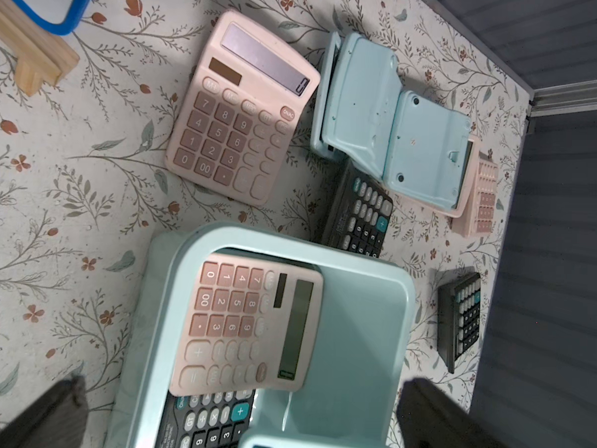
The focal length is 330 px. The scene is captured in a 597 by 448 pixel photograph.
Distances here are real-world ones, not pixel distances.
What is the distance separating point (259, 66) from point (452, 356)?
49.8 cm

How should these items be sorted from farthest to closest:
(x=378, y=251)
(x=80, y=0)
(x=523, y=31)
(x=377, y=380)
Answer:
1. (x=523, y=31)
2. (x=378, y=251)
3. (x=377, y=380)
4. (x=80, y=0)

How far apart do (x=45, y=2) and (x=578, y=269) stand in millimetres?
854

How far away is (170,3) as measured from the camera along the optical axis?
0.28 metres

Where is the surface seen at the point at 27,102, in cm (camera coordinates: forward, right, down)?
(22.0, -20.9, -8.8)

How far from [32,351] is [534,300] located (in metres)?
0.83

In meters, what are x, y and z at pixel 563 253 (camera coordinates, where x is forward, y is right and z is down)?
(0.725, 0.478, 0.047)

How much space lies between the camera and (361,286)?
325 millimetres

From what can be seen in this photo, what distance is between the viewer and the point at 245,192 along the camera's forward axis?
339 mm

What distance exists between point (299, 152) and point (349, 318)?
0.580ft

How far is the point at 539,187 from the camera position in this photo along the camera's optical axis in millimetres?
770

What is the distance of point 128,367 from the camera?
0.26 meters

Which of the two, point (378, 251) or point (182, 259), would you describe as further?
point (378, 251)

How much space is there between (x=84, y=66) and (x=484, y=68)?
608 mm

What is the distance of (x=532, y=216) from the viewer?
769mm

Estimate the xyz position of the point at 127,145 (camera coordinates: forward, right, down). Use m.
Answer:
(0.271, -0.152, -0.065)

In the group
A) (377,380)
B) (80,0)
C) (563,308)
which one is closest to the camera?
(80,0)

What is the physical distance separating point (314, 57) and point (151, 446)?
37.5 cm

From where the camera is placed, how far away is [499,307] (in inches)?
30.93

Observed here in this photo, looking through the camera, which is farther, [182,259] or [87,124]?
[87,124]

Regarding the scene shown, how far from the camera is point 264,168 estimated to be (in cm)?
34.3

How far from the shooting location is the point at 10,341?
23.4cm

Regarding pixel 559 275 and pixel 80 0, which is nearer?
pixel 80 0
